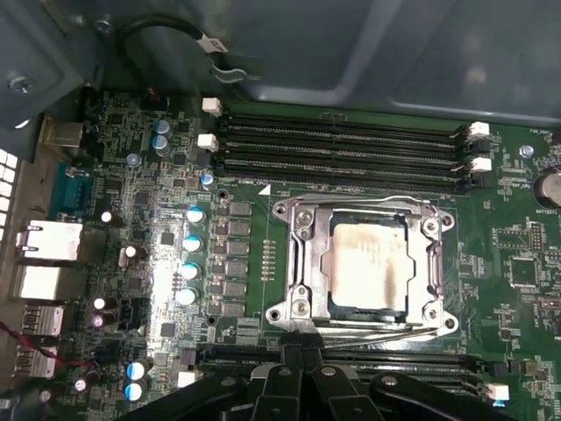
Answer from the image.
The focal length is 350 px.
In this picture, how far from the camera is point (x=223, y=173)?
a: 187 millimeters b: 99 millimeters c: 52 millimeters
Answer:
a: 187 millimeters
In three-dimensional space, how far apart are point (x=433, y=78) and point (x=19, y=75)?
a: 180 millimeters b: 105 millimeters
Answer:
a: 180 millimeters
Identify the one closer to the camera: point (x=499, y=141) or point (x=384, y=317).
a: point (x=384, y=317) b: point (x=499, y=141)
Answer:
a: point (x=384, y=317)
